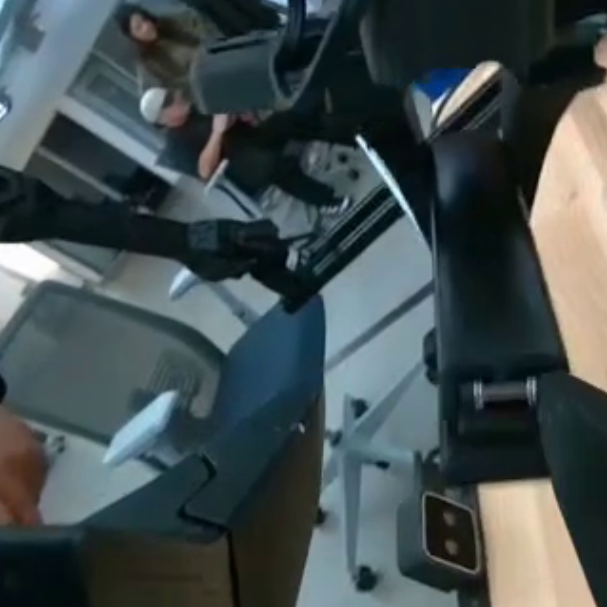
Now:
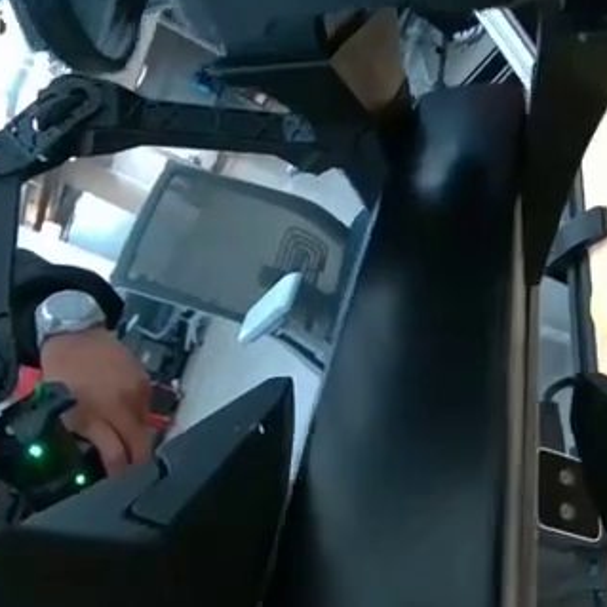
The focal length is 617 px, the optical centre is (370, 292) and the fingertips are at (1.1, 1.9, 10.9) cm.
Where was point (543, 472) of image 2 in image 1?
[429, 514]
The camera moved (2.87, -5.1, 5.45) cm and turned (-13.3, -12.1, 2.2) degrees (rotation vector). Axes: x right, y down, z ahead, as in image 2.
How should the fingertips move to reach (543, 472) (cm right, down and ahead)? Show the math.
Same point in image 1: (429, 514)
Lens distortion: small
Without the rotation = (429, 514) rotated by (13.3, 12.1, -2.2) degrees = (565, 363)
Parallax in y = 363 - 472 = -109 px
Pixels from centre = 363 - 292 = 71 px
Depth = (focal length * move down - pixels from centre * move ahead) / parallax = (617 * (-5.1) - 71 * 5.45) / (-109) = (-3146.7 - 386.95) / (-109) = -3533.65 / (-109) = 32.4 cm
Right of the camera = (x - centre x) * depth / focal length = (543 - 370) * 32.4 / 617 = 9.1 cm
Down from the camera = (y - centre y) * depth / focal length = (472 - 292) * 32.4 / 617 = 9.5 cm
Offset = (right, down, depth) - fingertips = (9.1, 9.5, 32.4) - (1.1, 1.9, 10.9) = (8.0, 7.6, 21.5) cm
Between the fingers? no
